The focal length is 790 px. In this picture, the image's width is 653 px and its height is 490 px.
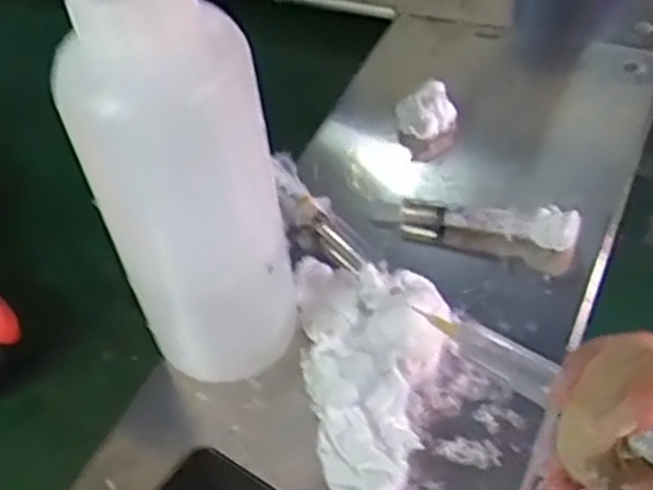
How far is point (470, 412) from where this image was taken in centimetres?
45.7

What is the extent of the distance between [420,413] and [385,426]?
0.098 feet

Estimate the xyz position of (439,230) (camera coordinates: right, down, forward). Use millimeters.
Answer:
(79, -10, 569)

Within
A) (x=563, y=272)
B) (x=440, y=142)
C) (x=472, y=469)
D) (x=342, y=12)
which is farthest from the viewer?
(x=342, y=12)

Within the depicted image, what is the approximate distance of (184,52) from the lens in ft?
1.11

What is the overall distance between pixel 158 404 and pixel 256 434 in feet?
0.24

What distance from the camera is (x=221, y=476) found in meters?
0.42

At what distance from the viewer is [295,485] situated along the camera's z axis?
431 millimetres

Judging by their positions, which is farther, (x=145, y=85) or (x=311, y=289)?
(x=311, y=289)

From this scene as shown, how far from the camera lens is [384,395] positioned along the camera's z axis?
42.9 centimetres

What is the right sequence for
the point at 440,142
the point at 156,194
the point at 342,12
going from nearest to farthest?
the point at 156,194 → the point at 440,142 → the point at 342,12

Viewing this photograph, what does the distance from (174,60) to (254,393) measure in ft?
0.73

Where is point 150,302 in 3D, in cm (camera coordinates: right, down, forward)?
(-10.2, 3.3, 44.9)

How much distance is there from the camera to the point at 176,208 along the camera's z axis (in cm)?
39.0

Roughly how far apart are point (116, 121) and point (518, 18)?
2.467ft

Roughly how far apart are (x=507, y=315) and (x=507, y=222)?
69mm

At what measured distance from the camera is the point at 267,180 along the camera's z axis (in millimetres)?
416

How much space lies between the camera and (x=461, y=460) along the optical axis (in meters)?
0.44

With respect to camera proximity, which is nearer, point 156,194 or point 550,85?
point 156,194

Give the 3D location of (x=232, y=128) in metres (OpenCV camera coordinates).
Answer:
(-0.044, -0.054, 0.370)

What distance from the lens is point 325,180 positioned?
2.002 ft

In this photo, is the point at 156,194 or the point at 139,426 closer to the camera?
the point at 156,194

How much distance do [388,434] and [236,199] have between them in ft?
0.52
